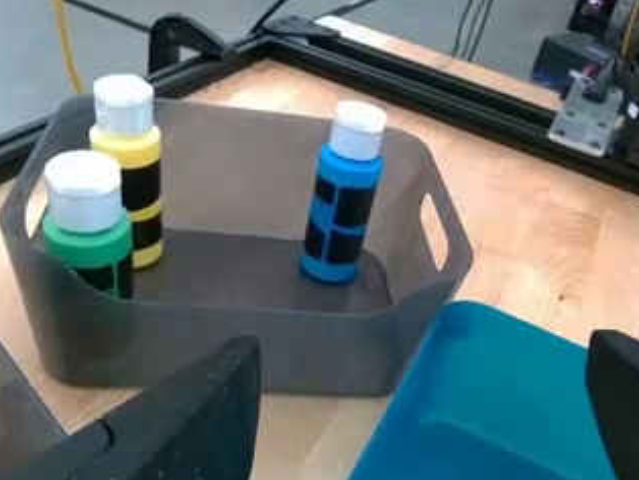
> gripper aperture needed for the small paint bottle at (84,222)? Tell me briefly.
From the image, the width of the small paint bottle at (84,222) is estimated at 3.1cm.
> Report the depth value at the small paint bottle at (84,222). Tell me briefly.
The camera is separated from the small paint bottle at (84,222) by 25.1cm.
